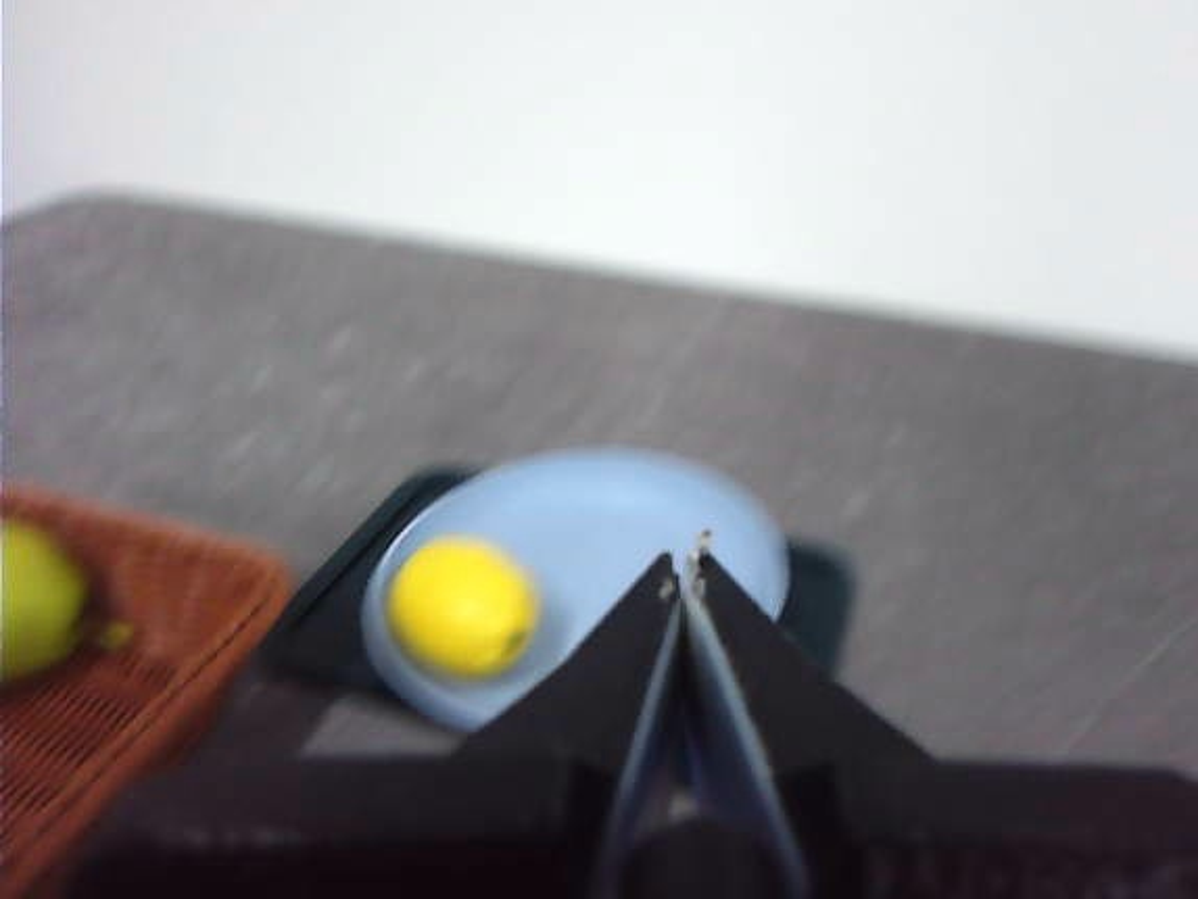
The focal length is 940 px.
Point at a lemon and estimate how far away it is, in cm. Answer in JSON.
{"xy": [464, 605], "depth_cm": 40.5}
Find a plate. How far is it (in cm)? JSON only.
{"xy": [608, 526], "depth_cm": 52.0}
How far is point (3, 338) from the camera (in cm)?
70.6
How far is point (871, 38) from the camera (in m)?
0.703
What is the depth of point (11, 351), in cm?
69.1
